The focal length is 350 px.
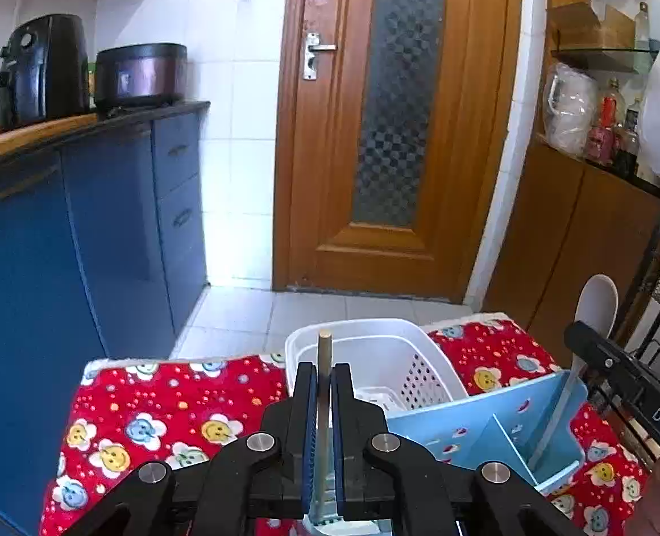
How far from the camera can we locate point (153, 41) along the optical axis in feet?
3.260

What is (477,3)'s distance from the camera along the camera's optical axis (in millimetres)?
941

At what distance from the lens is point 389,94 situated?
1.144 meters

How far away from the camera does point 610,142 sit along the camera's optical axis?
28.47 inches

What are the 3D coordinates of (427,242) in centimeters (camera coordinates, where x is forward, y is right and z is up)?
(141.2, 40.1, 10.7)

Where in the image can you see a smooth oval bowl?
(596, 304)

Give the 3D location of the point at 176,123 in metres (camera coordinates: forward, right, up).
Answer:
(0.947, -0.471, 0.450)

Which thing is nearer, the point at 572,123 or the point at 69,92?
the point at 69,92

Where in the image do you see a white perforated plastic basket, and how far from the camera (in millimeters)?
[390, 353], 329 millimeters

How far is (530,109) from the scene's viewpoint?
3.524 ft

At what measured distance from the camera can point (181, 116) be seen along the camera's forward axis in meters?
0.977

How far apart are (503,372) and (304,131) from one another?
3.526 feet

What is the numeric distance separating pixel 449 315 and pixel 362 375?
1240 mm

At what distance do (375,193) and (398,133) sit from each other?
253 mm

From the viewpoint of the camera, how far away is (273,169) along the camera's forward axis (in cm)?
127.5

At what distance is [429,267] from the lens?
1.463 m

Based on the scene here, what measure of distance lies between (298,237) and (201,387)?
110.6 cm

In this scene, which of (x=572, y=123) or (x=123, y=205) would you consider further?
(x=572, y=123)

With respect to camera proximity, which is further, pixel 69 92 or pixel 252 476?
pixel 69 92

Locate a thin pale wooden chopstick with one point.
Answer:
(323, 393)
